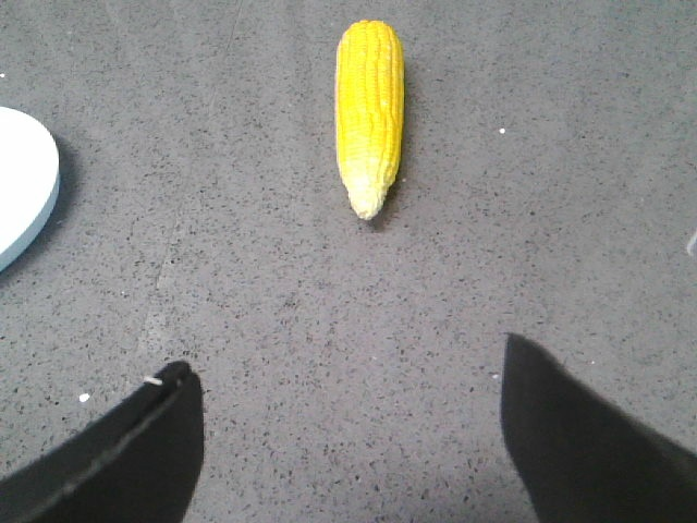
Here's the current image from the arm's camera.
Q1. How far from the camera would you say the surface at (x=303, y=278) is? Use a full sentence.
A1. The camera sees the surface at (x=303, y=278) at a depth of 33.0cm.

Q2. What's the depth to the surface at (x=482, y=183)? Use a full sentence.
A2. The estimated depth of the surface at (x=482, y=183) from the camera is 37.1cm.

Q3. Which has the lower depth value, the surface at (x=513, y=374) or the surface at (x=562, y=351)? Use a full sentence.
A3. Of the surface at (x=562, y=351) and the surface at (x=513, y=374), the one nearer the lens is the surface at (x=513, y=374).

Q4. Camera-to-surface at (x=394, y=128) range? Use a full sentence.
A4. The camera sees the surface at (x=394, y=128) at a depth of 35.5cm.

